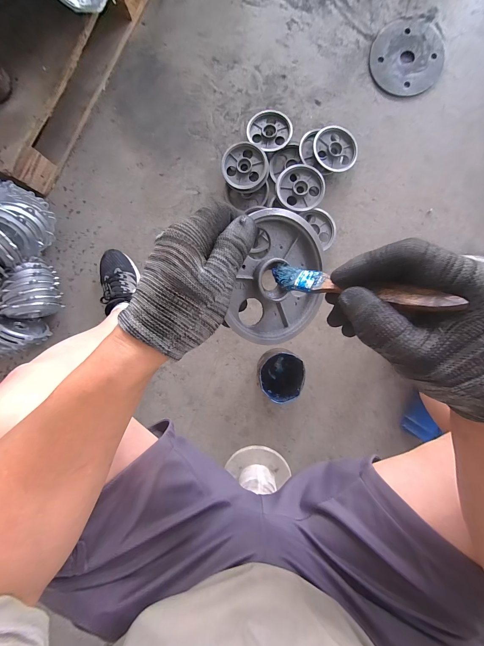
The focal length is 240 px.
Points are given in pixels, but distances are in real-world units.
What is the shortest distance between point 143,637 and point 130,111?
1060 millimetres

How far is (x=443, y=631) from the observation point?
0.896ft

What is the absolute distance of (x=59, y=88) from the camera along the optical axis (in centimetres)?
62.4

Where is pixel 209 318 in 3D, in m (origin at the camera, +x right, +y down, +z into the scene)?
(-0.023, -0.004, 0.175)

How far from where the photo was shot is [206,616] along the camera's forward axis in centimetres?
24.7

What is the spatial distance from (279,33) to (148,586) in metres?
1.216

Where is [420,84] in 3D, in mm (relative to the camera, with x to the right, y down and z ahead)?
(489, -655, 666)

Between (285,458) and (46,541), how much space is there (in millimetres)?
659

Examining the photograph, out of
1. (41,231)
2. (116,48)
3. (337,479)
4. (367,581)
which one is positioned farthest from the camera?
(116,48)

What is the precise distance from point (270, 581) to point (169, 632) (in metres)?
0.111

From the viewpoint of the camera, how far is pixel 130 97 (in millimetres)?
714

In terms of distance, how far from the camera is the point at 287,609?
0.841 ft

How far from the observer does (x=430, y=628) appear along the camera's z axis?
0.909 feet

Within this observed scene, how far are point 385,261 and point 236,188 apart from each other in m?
0.636

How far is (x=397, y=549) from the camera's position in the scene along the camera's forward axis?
0.303 meters

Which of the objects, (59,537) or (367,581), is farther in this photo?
(367,581)

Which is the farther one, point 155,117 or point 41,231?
point 155,117

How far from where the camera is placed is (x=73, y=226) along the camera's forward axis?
730mm

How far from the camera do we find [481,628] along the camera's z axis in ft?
0.873

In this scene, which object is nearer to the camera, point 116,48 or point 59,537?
point 59,537

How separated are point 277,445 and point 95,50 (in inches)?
48.11

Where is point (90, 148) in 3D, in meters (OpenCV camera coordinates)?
(-0.455, -0.523, 0.730)

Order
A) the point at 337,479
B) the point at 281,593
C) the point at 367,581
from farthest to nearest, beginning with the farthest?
the point at 337,479
the point at 367,581
the point at 281,593
